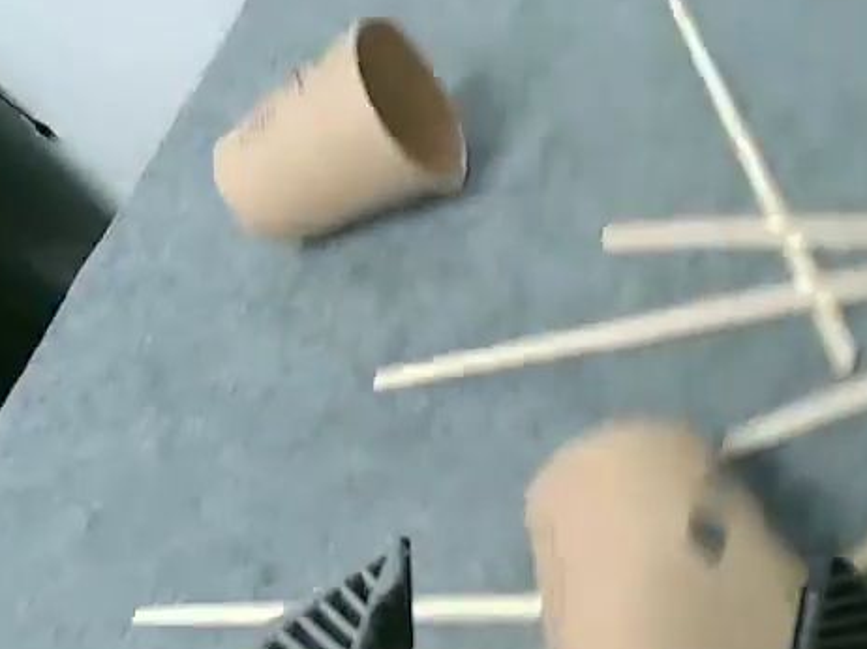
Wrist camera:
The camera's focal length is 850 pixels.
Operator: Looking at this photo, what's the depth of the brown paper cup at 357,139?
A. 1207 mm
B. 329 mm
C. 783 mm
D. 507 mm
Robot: B
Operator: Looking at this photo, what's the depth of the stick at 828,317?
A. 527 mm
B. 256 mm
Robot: B
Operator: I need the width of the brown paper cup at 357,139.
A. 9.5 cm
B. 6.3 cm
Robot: B
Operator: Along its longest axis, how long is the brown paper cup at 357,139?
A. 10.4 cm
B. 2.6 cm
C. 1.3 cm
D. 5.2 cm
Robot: A
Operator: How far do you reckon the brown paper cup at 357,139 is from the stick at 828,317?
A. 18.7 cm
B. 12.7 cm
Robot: A
